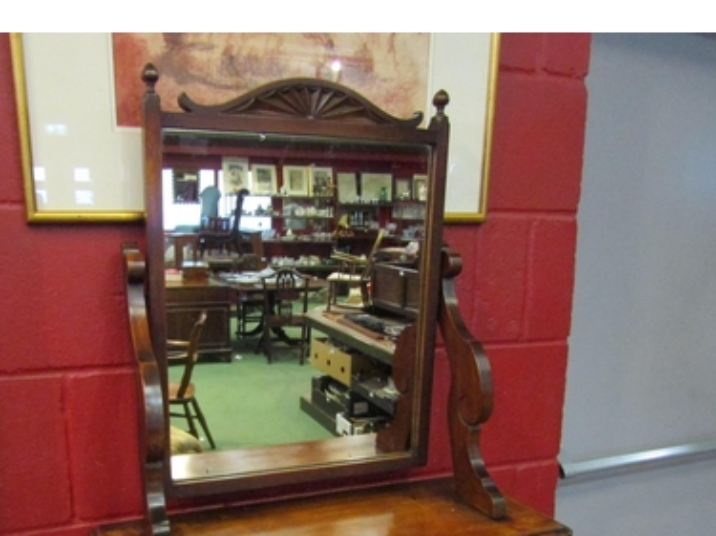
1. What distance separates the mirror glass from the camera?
approx. 46.3 in
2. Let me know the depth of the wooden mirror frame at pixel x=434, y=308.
approx. 46.0 in
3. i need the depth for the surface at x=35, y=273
approx. 40.1 in
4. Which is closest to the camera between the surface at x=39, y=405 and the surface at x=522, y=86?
the surface at x=39, y=405
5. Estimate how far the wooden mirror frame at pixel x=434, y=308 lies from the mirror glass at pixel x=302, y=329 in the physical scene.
approx. 7.6 in
